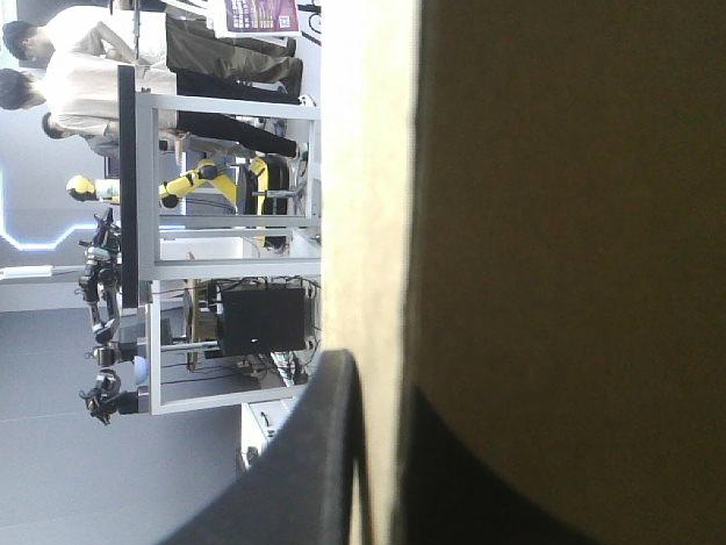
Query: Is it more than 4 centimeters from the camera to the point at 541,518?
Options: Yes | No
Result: Yes
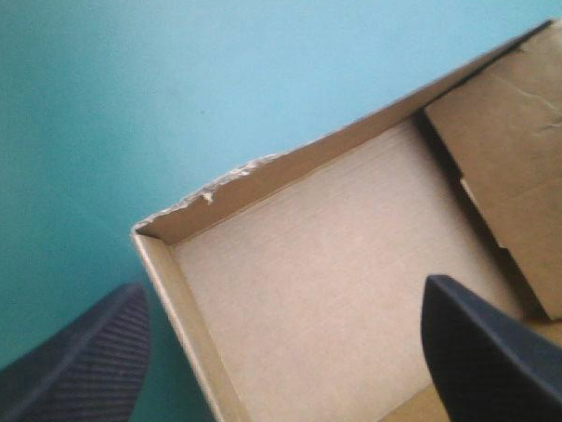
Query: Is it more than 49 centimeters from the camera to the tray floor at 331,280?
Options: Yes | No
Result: No
